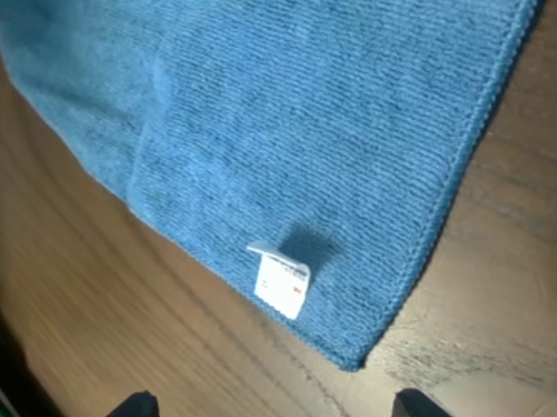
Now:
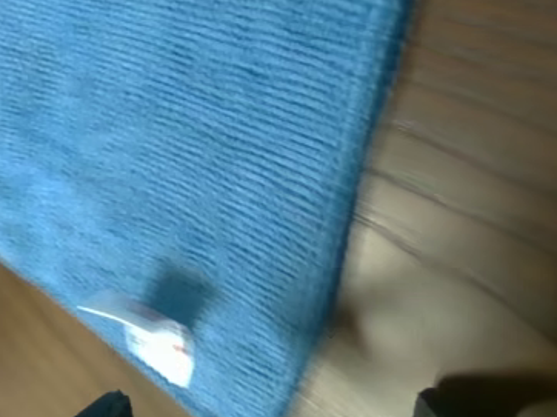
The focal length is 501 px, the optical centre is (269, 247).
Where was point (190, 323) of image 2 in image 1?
[313, 272]
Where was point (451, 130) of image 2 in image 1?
[527, 150]
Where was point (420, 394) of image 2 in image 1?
on the gripper
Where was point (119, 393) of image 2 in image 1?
on the gripper
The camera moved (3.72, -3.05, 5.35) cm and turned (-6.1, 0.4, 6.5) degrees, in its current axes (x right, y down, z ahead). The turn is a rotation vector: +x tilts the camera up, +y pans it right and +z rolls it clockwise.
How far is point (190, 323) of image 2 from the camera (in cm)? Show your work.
Same point in image 1: (313, 272)
Lens distortion: small
Corrected for the turn = (313, 272) rotated by (6.1, -0.4, -6.5) degrees = (309, 214)
Shift in x = 309 - 190 = 119 px
Pixels from centre = 309 - 269 = 40 px
Depth = (focal length · move right - pixels from centre · move ahead) / shift = (501 · 3.72 - 40 · 5.35) / 119 = (1863.72 - 214) / 119 = 1649.72 / 119 = 13.9 cm
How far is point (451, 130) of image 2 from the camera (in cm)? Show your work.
Same point in image 1: (527, 150)
Lens distortion: small
Corrected for the turn = (527, 150) rotated by (6.1, -0.4, -6.5) degrees = (514, 64)
Shift in y = 64 - 130 = -66 px
Pixels from centre = 64 - 247 = -183 px
Depth = (focal length · move down - pixels from centre · move ahead) / shift = (501 · (-3.05) - (-183) · 5.35) / (-66) = (-1528.05 - (-979.05)) / (-66) = -549 / (-66) = 8.3 cm
